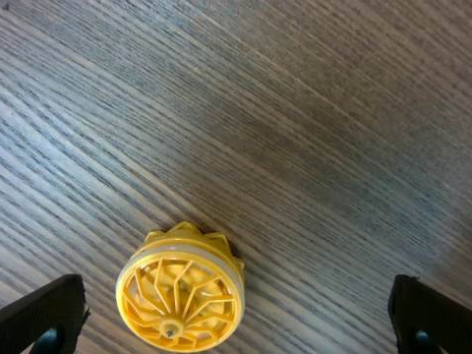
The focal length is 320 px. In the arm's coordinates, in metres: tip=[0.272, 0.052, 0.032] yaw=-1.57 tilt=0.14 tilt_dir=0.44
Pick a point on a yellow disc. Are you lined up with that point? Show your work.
Yellow disc: at (180, 285)
Spot straight below the gripper: (242, 223)
Offset right in the image ≈ -0.023 m
Offset up in the image ≈ -0.016 m
Image right, in the arm's axes = (cos(yaw), sin(yaw)) = (cos(-1.57), sin(-1.57)) = (0.001, -1.000)
Image up, in the arm's axes = (-sin(yaw), cos(yaw)) = (1.000, 0.001)
Move = offset right × image right + offset up × image up = -0.023 × (0.001, -1.000) + (-0.016) × (1.000, 0.001) = (-0.016, 0.023) m
Goal = tip + move = (0.272, 0.052) + (-0.016, 0.023) = (0.256, 0.075) m
Length of the move = √((-0.016)² + 0.023²) = 0.028 m
Lined up (within 0.02 m)? 0.028 ≥ 0.02, so no
